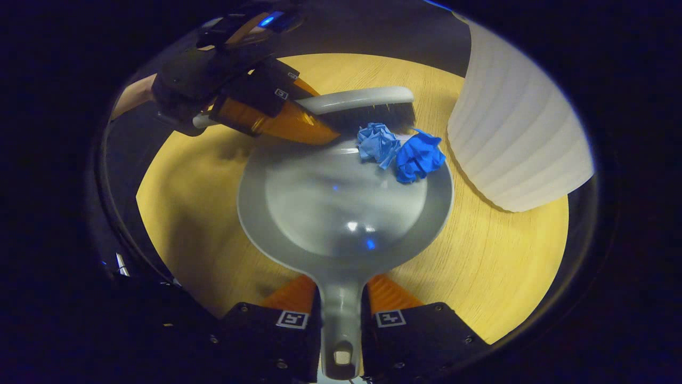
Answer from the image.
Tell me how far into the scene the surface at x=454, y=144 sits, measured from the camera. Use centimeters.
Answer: Roughly 16.4 centimeters from the viewpoint.
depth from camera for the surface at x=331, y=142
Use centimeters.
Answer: About 18.1 centimeters.
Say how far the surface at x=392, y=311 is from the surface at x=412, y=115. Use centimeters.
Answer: approx 23.2 centimeters
